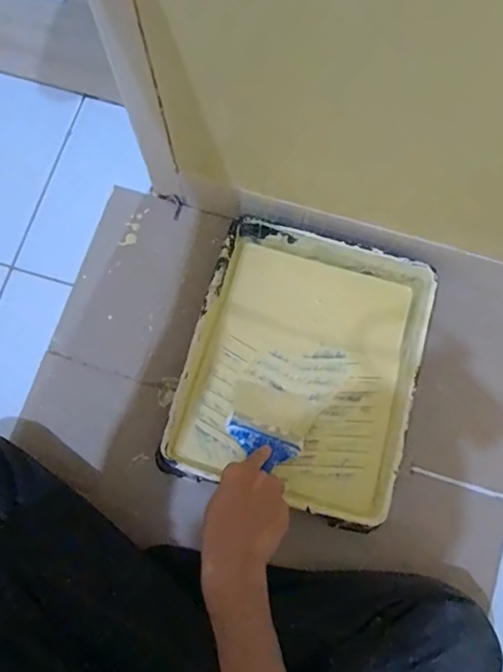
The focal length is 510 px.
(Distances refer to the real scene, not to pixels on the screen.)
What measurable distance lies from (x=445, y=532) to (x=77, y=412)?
0.511 meters

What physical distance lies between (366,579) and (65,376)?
0.461 meters

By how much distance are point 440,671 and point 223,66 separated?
2.068 ft

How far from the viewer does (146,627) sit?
558 millimetres

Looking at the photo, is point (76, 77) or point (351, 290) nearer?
point (351, 290)

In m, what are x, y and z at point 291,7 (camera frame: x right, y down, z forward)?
(0.038, -0.312, 0.486)

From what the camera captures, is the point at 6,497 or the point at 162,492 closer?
the point at 6,497

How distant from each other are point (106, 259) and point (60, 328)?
117 millimetres

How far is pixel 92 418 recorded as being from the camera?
701mm

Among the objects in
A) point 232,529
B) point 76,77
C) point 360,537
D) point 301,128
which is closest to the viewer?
point 232,529

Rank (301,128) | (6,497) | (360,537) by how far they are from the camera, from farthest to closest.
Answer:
(360,537), (301,128), (6,497)

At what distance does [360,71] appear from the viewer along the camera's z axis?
21.92 inches

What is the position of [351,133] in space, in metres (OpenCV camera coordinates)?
(0.118, -0.239, 0.607)

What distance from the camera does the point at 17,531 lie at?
0.535 metres

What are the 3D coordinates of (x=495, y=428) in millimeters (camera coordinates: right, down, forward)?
(328, 124, 690)

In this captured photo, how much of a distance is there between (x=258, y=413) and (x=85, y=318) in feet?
0.917

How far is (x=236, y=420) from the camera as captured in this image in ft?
1.985

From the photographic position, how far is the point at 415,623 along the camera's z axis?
0.527 metres

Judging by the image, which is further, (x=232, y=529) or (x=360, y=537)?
(x=360, y=537)

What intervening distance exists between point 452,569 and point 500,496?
114 mm

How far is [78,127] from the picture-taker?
790 mm

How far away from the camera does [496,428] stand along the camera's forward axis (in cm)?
69.1

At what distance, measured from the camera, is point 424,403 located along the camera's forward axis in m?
0.693
